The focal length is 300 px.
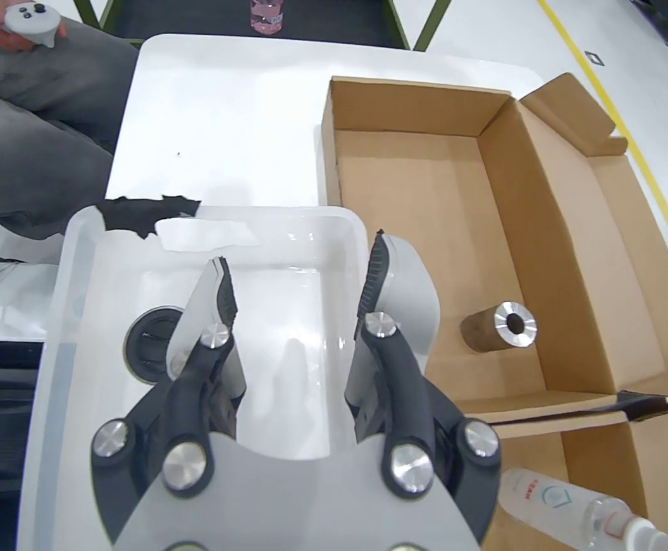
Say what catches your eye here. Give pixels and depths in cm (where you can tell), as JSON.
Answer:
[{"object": "spray bottle", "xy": [587, 515], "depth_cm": 18.8}, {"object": "cardboard box", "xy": [424, 202], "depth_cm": 34.4}, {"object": "clear plastic bin", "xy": [60, 290]}, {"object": "white tabletop", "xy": [221, 113], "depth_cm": 33.8}, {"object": "single metal cylinder", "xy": [502, 327], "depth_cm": 26.0}]

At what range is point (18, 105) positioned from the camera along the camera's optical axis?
38.3 centimetres

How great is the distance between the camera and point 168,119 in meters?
0.323

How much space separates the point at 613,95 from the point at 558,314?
7.100 ft

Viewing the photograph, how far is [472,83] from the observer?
427 mm

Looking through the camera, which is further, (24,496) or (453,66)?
(453,66)

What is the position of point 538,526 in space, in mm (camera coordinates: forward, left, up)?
(225, -152, -188)

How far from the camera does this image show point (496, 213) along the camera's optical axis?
35.8 cm

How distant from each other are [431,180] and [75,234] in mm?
343

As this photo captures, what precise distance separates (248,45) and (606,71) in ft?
7.743

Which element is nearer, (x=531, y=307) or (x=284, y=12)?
(x=531, y=307)

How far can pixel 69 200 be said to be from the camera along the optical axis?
387 millimetres

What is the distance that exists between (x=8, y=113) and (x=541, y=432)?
25.58 inches

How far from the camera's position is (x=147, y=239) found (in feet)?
0.726

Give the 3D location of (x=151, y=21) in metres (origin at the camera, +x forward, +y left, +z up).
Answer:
(0.587, 0.409, 0.570)

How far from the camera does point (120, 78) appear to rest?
17.51 inches

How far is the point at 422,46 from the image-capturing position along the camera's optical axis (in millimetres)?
574
